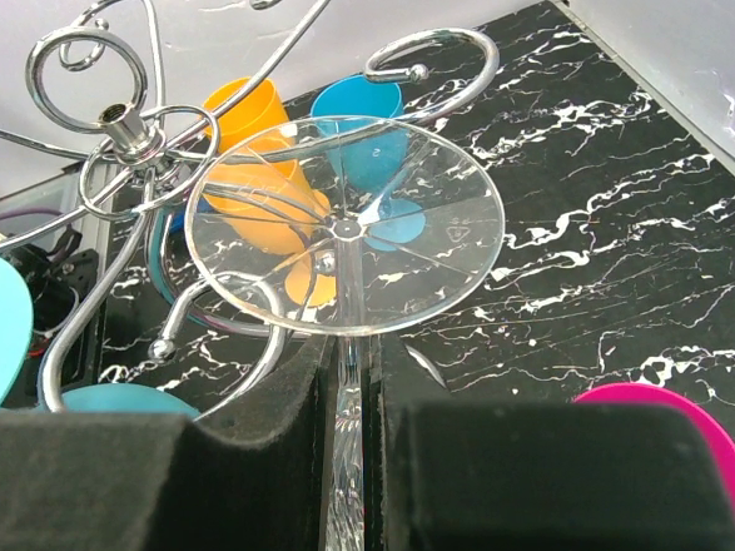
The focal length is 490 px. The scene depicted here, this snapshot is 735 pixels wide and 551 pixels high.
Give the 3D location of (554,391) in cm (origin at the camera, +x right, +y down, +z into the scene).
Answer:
(15.6, 9.7, 40.8)

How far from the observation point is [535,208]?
1.695 ft

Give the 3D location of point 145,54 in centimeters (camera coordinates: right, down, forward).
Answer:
(-31.0, -30.9, 68.9)

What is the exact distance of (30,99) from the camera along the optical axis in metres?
0.70

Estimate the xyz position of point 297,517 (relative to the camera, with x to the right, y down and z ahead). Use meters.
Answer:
(-0.010, 0.033, 0.068)

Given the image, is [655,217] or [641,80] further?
[641,80]

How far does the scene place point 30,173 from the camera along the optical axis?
0.79 metres

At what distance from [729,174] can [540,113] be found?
0.21 metres

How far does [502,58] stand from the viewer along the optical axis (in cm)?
67.1

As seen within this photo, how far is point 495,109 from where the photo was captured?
61.7 cm

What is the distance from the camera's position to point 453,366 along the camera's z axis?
445 millimetres

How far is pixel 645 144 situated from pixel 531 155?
120 millimetres

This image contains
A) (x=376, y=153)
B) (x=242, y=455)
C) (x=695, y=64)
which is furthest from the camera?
(x=695, y=64)

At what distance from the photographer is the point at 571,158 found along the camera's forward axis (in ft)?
1.78

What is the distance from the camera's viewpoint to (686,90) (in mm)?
537

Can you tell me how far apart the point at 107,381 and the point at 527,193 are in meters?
0.50

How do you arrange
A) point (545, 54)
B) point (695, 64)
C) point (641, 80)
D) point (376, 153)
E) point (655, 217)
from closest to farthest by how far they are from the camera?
point (376, 153) → point (655, 217) → point (695, 64) → point (641, 80) → point (545, 54)

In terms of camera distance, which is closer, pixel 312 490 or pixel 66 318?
pixel 312 490

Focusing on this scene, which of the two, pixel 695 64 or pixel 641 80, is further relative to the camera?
pixel 641 80

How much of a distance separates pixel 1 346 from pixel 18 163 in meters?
0.82

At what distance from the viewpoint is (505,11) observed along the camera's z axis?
2.399 feet

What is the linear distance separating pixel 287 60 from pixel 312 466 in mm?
751

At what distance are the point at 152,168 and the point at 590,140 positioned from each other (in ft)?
1.67
